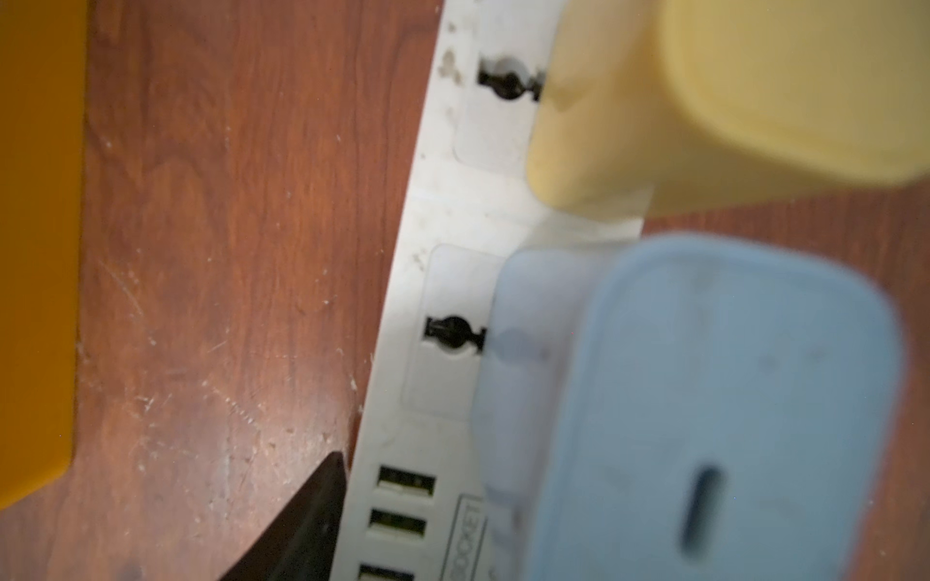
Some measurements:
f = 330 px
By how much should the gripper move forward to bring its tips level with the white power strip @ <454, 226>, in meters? 0.008
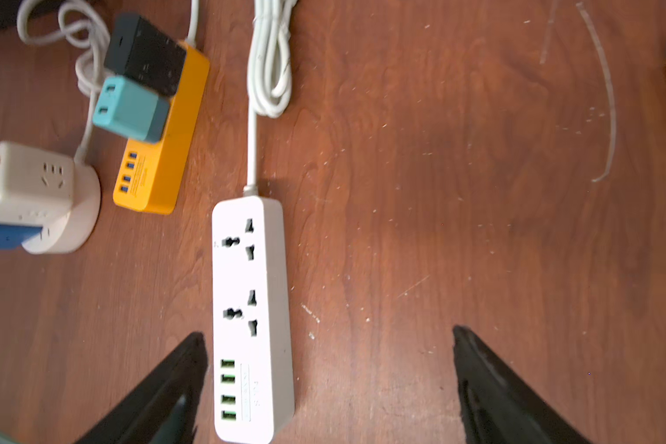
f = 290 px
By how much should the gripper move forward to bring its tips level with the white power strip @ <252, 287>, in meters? 0.099
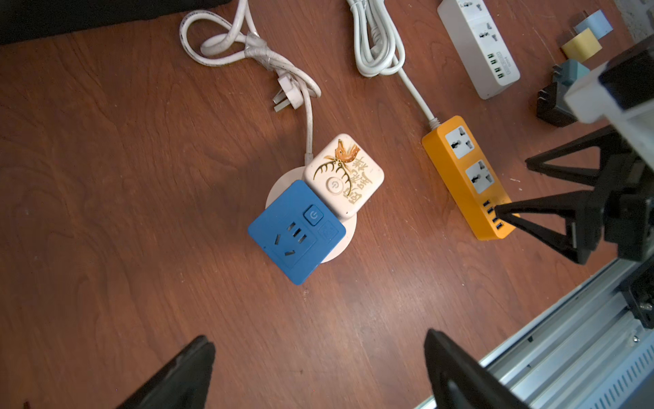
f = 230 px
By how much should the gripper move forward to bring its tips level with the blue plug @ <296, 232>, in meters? 0.095
